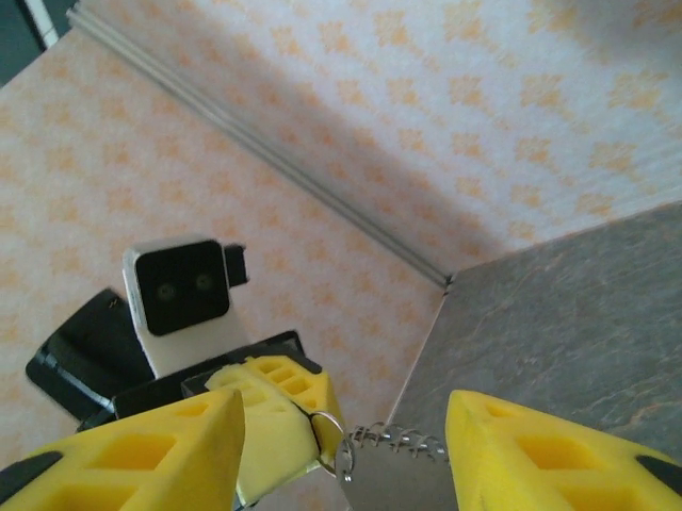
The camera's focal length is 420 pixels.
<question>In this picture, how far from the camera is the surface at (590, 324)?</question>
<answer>51.4 cm.</answer>
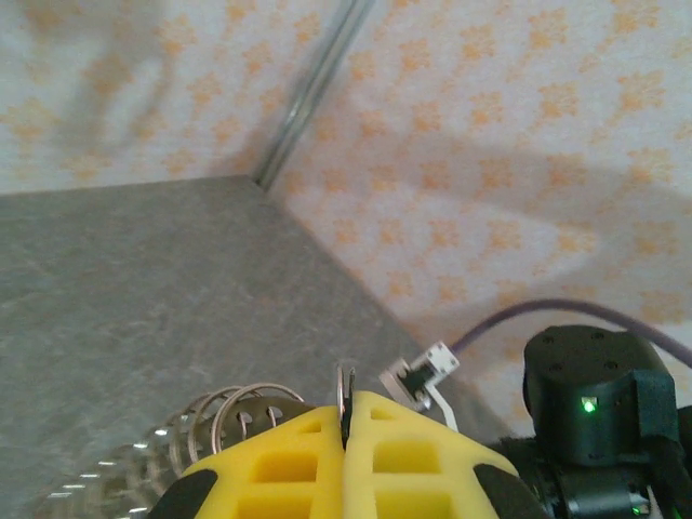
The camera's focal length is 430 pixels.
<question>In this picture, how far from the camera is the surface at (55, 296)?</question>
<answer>43.0 cm.</answer>
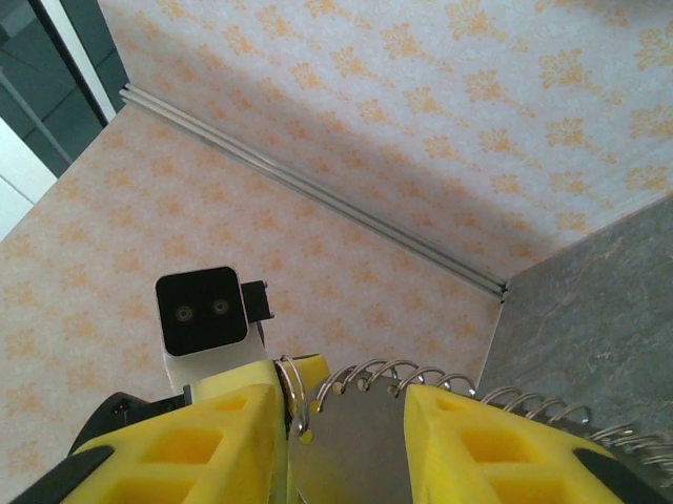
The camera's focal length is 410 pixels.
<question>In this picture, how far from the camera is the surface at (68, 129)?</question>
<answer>294.3 cm.</answer>
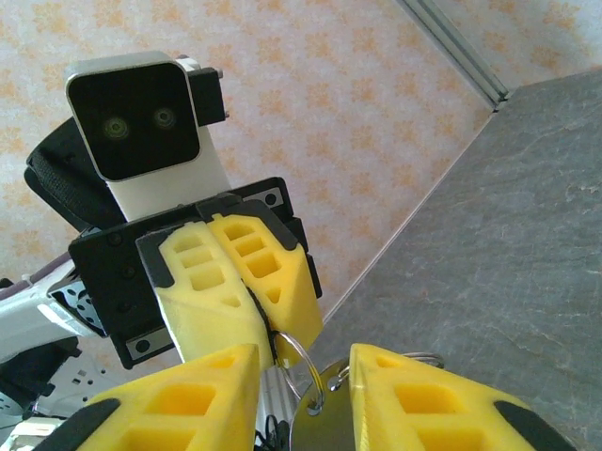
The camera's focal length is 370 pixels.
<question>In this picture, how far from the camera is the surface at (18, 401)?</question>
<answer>38.6 cm.</answer>
